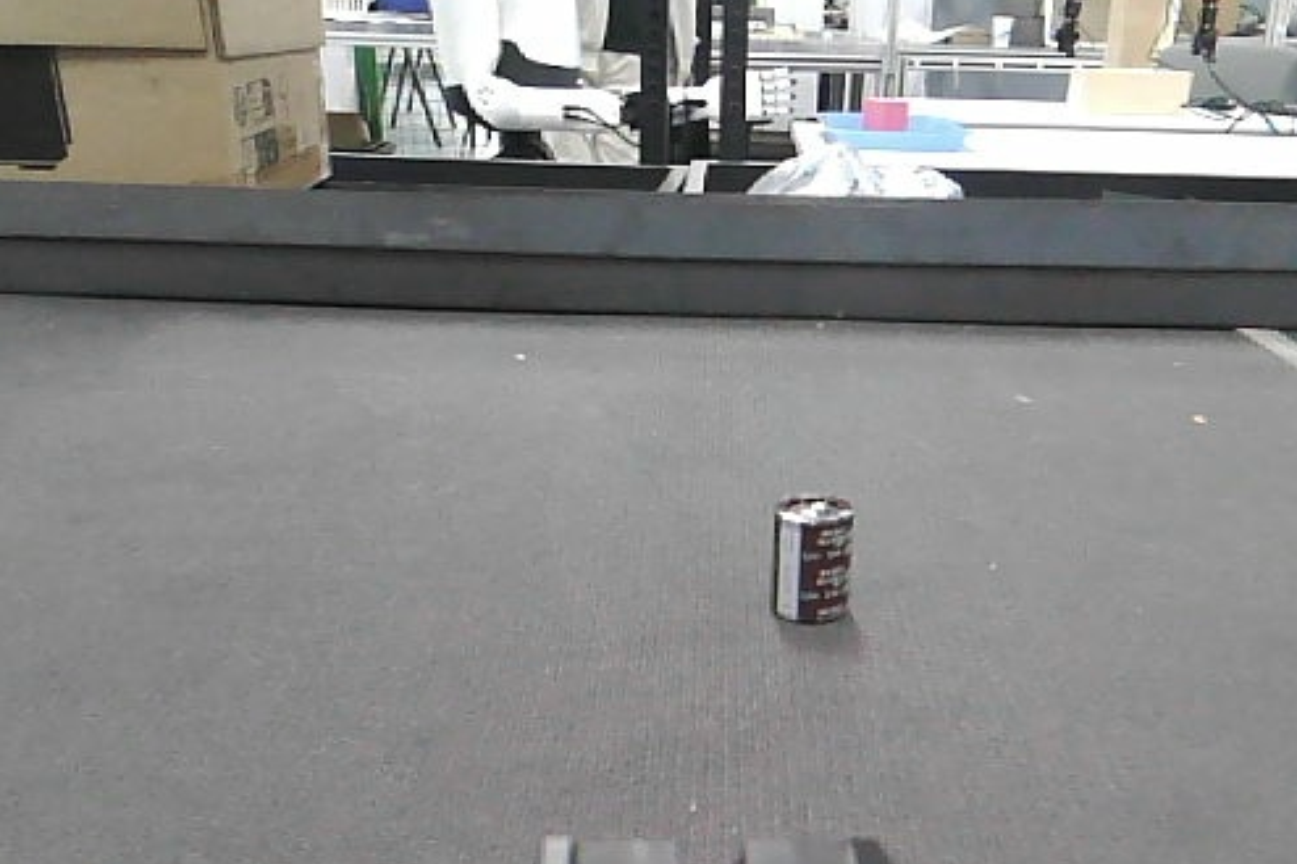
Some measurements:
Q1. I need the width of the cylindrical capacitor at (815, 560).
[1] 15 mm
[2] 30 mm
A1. 2

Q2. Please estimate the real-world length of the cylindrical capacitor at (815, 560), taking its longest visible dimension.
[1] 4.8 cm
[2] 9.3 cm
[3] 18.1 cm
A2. 1

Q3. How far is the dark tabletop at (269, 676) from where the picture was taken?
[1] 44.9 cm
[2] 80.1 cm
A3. 1

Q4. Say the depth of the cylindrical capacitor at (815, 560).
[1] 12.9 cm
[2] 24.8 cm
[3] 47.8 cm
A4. 3

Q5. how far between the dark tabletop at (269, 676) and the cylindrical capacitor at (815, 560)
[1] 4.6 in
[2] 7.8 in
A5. 2

